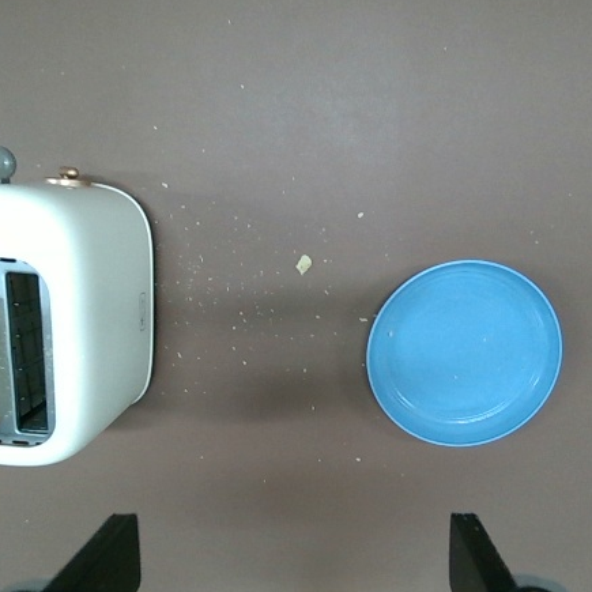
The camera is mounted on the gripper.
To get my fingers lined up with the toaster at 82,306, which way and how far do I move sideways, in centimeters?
Left 17.7 cm.
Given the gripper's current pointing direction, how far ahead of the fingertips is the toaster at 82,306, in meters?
Roughly 0.238 m.
